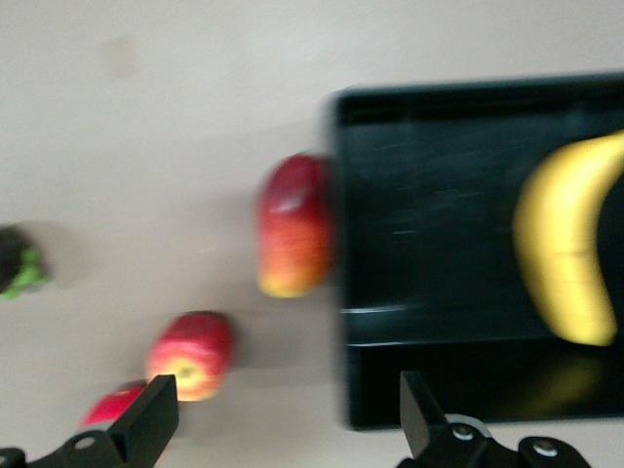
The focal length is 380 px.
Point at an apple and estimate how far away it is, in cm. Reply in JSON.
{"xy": [193, 350], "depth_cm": 31.3}
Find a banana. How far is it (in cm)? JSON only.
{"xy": [564, 194], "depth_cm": 29.5}
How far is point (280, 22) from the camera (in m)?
0.30
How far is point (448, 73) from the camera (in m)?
0.31
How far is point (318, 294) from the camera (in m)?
0.36
